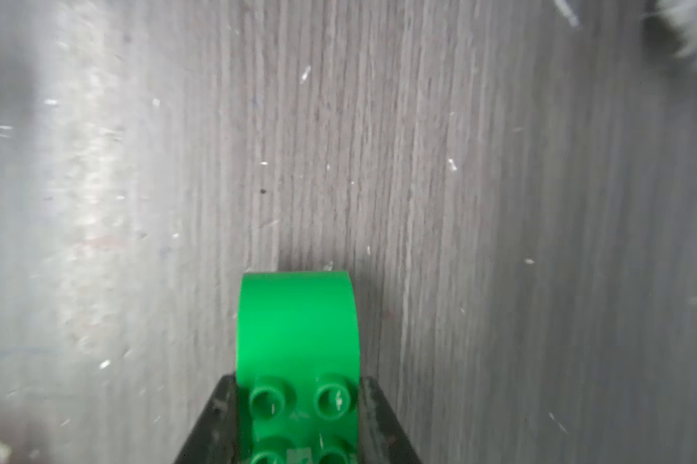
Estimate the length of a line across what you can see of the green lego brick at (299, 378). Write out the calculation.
True span: about 3.0 cm
Edges: (237, 380), (359, 377)
Span in the image = sqrt((359 - 237)^2 + (380 - 377)^2) = 122 px
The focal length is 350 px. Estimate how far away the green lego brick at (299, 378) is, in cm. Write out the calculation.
Distance = focal length * true span / span in the image = 350 * 3.0 / 122 = 8.6 cm
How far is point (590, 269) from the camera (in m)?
0.123
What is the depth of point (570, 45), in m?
0.116
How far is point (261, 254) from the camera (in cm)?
11.9
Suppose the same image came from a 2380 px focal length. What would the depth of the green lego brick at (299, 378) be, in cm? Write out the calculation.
Distance = focal length * true span / span in the image = 2380 * 3.0 / 122 = 58.5 cm
